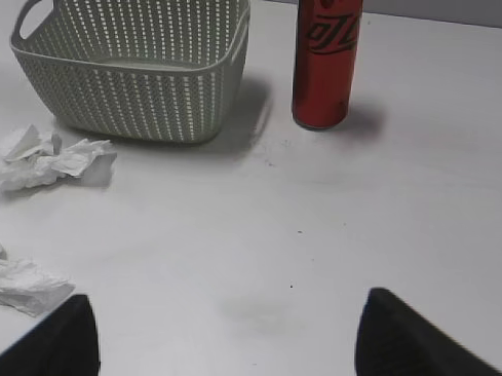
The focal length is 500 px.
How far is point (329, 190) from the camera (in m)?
0.431
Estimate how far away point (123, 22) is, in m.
0.539
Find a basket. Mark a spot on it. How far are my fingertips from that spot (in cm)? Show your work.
Where the fingertips would meet: at (229, 333), depth ≈ 12.1 cm
Basket: at (137, 69), depth ≈ 38.9 cm
Forward = object depth - fingertip depth = 38.9 - 12.1 = 26.8 cm
Right of the fingertips ≈ -7.4 cm
Down from the fingertips ≈ -14.7 cm
Distance = sqrt(forward^2 + right^2 + down^2) = sqrt(26.8^2 + (-7.4)^2 + (-14.7)^2) = 31.4 cm
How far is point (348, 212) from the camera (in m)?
0.414
